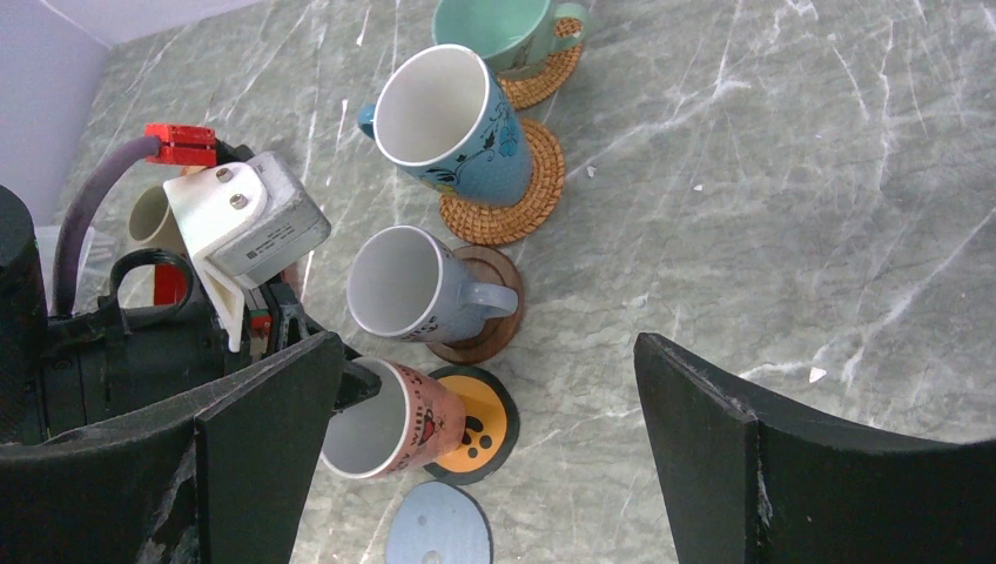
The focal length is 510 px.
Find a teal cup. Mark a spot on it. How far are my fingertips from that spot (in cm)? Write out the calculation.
Where the fingertips would meet: pixel (487, 343), depth ~ 14.9 cm
Teal cup: pixel (503, 28), depth ~ 40.0 cm
Ahead = object depth - fingertip depth = 40.0 - 14.9 = 25.1 cm
Right of the fingertips ~ 0.3 cm
Down from the fingertips ~ -21.6 cm
Straight-line distance = sqrt(ahead**2 + right**2 + down**2) = sqrt(25.1**2 + 0.3**2 + (-21.6)**2) = 33.1 cm
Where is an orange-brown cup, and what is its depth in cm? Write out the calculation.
Pixel: (416, 420)
Edges: (379, 477), (415, 371)
Size in pixels = sqrt((415 - 379)**2 + (477 - 371)**2) = 112 px
True size ~ 6.1 cm
Distance = focal length * true size / size in pixels = 510 * 6.1 / 112 = 27.8 cm
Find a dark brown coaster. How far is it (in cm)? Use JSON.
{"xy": [492, 267], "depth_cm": 37.9}
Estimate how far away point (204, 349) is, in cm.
22.1
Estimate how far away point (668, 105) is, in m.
0.361
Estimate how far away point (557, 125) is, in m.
0.396
